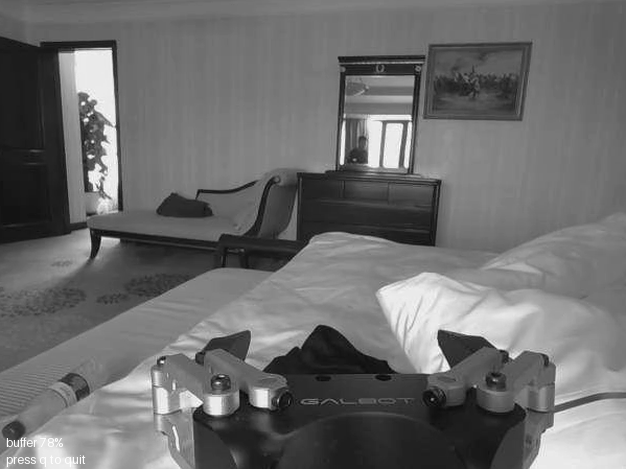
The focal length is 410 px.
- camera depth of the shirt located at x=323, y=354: 2 feet
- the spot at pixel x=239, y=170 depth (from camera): 13 feet
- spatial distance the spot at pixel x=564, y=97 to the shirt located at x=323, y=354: 11 feet
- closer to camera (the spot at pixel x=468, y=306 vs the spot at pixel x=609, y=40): the spot at pixel x=468, y=306
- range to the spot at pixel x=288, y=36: 12 feet
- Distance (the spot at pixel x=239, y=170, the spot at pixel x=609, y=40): 10 feet
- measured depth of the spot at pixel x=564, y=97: 10 feet
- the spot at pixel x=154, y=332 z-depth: 4 feet
